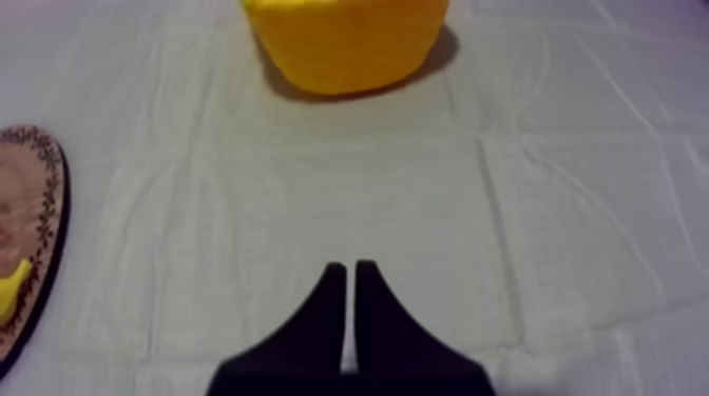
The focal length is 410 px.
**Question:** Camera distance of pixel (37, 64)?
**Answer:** Pixel (37, 64) sits about 40.1 centimeters away.

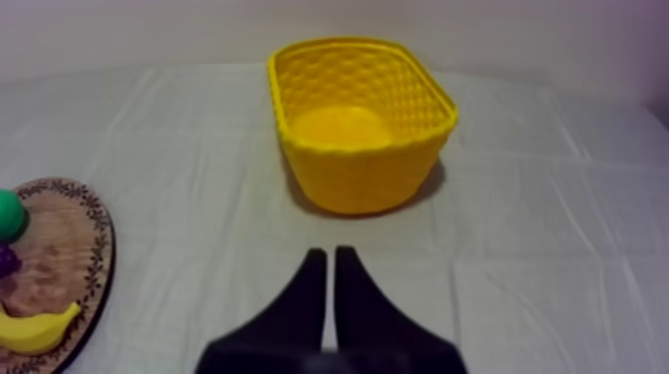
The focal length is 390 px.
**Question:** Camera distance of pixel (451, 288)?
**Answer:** Pixel (451, 288) sits about 34.9 centimeters away.

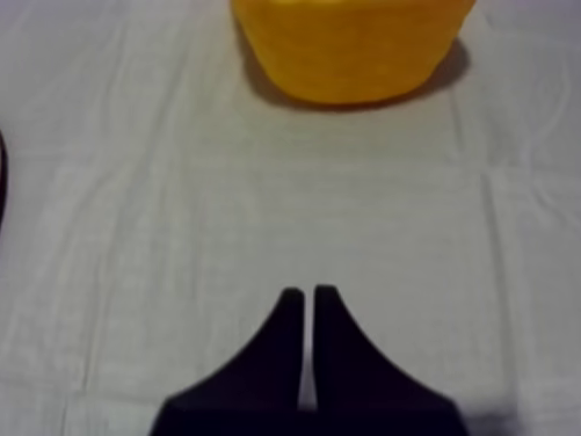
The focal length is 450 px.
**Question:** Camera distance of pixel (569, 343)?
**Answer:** Pixel (569, 343) sits about 21.9 centimeters away.

